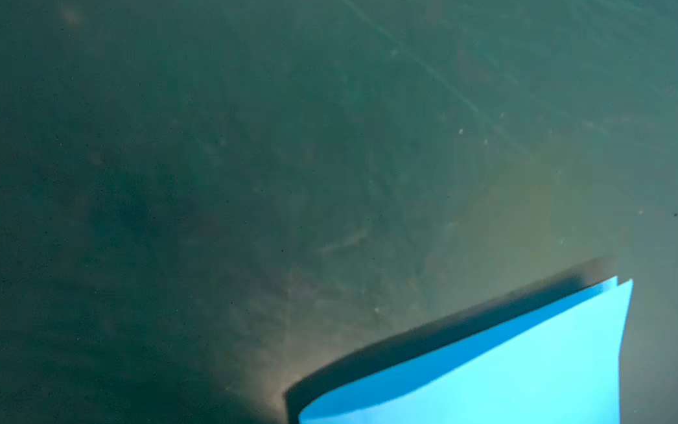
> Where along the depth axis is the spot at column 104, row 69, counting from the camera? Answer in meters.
0.069
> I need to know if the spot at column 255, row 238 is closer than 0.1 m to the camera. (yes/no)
yes
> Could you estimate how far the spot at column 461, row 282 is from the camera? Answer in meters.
0.095
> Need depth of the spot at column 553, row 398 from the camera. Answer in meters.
0.104
